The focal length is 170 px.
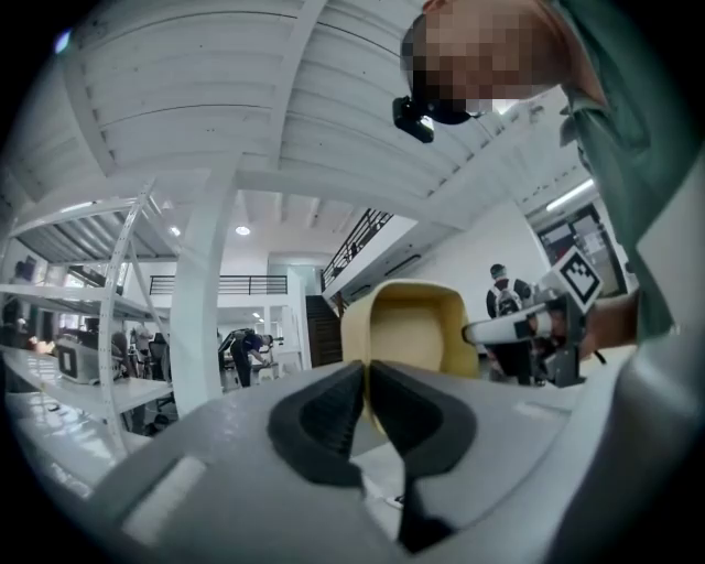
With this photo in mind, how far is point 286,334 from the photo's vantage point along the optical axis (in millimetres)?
4569

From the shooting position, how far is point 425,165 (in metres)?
1.657

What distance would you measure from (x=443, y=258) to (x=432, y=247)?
395 mm

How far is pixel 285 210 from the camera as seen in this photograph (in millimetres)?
6444

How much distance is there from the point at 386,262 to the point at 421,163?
2.849 meters

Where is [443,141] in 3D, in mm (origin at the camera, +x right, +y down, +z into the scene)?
(890, -1478, 1338)

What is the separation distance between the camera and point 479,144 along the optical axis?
1327mm

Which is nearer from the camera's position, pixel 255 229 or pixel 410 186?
pixel 410 186

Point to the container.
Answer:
(413,332)

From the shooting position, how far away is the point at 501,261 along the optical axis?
2360mm

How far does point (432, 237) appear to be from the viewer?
337.8 centimetres

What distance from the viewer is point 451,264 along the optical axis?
10.712 feet

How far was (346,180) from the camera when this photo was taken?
1.616 meters

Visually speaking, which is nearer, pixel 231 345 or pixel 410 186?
pixel 410 186

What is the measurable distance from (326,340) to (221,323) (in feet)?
19.993

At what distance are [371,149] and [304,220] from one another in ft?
21.757

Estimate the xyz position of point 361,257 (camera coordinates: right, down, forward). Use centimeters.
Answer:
(7.0, -57.4, 394.4)
